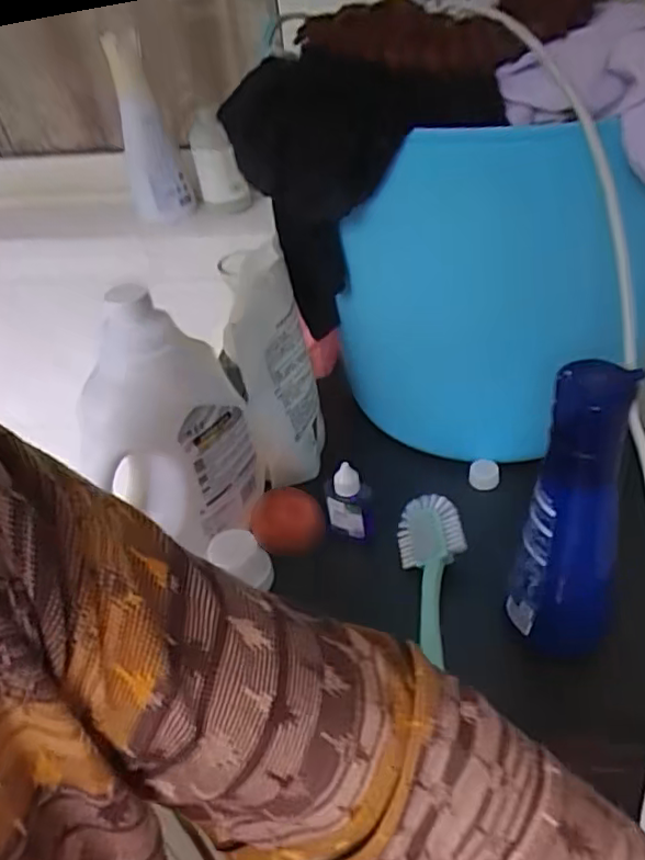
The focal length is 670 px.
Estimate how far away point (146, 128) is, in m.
0.86
